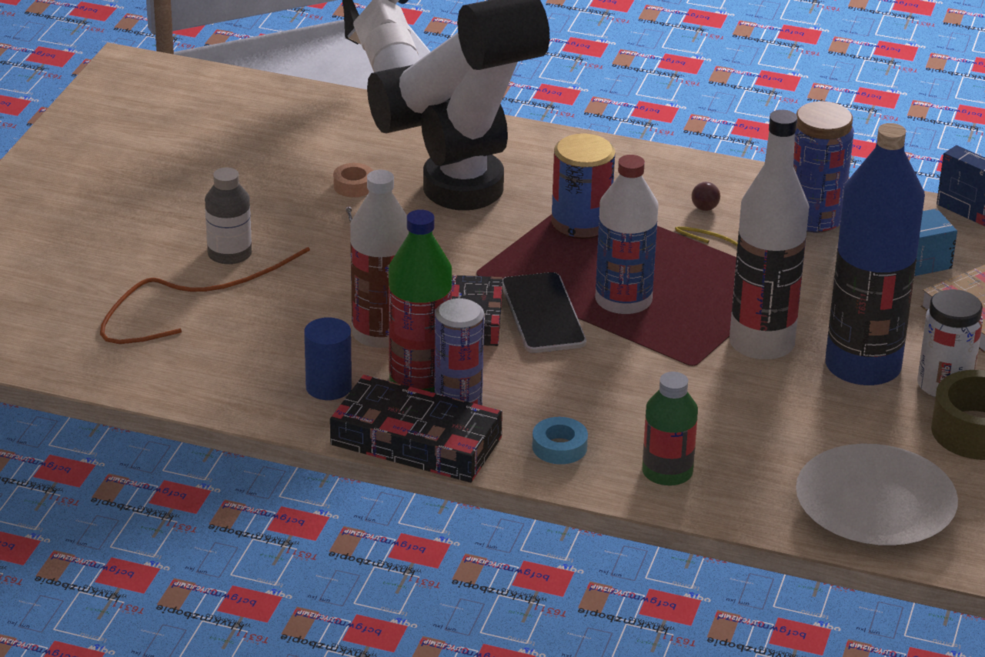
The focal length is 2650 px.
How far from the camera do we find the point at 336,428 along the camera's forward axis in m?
2.88

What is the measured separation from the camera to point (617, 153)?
340.8cm

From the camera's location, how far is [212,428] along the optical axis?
292.3cm

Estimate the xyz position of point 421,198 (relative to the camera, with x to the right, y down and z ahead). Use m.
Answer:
(-0.089, -0.163, 3.313)

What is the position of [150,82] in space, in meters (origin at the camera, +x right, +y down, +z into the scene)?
(-0.455, -0.327, 3.533)

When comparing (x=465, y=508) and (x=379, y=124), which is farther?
(x=465, y=508)

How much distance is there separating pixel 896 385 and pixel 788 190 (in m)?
0.27

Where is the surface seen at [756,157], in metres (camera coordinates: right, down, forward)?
(0.493, -0.319, 4.948)

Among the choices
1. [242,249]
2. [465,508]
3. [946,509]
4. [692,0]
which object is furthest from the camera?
[692,0]

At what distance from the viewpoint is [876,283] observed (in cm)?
292.9

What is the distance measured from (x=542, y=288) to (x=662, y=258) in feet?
0.55

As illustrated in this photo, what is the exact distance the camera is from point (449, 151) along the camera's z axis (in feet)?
10.62

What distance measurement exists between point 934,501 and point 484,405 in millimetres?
509

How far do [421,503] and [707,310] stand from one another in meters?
1.08

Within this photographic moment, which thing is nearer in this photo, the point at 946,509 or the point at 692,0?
the point at 946,509

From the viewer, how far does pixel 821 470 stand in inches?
112.49

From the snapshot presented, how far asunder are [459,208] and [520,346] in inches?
11.51

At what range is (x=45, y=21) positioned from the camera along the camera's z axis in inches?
209.42

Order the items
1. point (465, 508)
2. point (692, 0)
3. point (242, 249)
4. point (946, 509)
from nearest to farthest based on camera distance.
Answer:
point (946, 509) < point (242, 249) < point (465, 508) < point (692, 0)

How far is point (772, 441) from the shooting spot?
2.92 meters

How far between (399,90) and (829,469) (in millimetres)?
767

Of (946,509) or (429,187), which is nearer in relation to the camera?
(946,509)

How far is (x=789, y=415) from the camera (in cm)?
296.1
